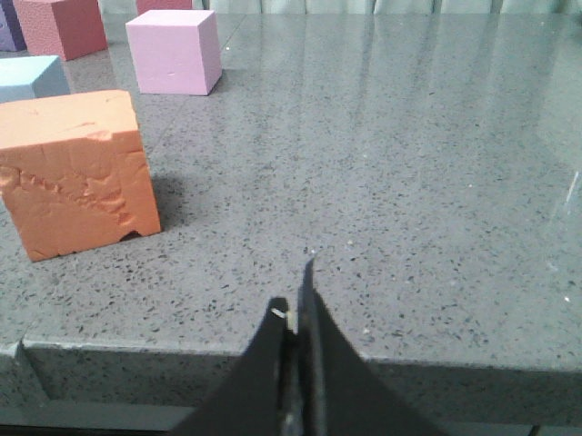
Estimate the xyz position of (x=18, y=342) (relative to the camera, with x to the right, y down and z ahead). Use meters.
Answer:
(-0.107, 0.054, 0.179)

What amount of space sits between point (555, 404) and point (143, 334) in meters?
0.163

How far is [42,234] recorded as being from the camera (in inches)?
8.38

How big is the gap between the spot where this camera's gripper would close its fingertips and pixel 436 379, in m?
0.084

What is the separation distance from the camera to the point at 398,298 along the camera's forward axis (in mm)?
196

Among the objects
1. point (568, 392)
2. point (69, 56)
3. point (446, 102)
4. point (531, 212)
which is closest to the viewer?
point (568, 392)

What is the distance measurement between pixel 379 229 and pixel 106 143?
14.1 centimetres

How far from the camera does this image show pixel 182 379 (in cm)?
18.1

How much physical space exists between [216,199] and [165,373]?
0.110 meters

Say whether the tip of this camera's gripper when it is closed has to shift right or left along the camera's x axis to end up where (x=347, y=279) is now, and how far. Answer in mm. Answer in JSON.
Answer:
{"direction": "right", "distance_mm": 25}

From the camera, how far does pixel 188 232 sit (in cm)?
23.7

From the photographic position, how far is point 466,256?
0.716 ft

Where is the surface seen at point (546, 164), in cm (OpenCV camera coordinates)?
(16.8, -2.8, 29.3)

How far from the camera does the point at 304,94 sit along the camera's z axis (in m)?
0.410

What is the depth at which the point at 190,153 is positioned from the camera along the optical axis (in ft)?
1.025

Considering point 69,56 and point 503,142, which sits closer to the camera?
point 503,142

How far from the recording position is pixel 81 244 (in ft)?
0.731

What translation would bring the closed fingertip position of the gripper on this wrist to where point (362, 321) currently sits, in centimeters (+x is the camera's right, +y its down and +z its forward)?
(2.8, 1.5, 6.9)

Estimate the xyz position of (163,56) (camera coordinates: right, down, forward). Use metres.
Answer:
(-0.108, -0.130, 0.390)

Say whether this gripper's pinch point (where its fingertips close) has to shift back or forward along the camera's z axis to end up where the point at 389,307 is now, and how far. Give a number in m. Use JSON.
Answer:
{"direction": "forward", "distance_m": 0.075}

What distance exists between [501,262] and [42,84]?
279mm

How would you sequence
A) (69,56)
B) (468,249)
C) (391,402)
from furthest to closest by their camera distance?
1. (69,56)
2. (468,249)
3. (391,402)

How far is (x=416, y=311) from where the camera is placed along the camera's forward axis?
19.0 centimetres

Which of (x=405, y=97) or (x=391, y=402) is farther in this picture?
(x=405, y=97)

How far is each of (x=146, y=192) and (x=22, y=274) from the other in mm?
68

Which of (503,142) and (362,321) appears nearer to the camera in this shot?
(362,321)

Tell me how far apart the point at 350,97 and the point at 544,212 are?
0.200 metres
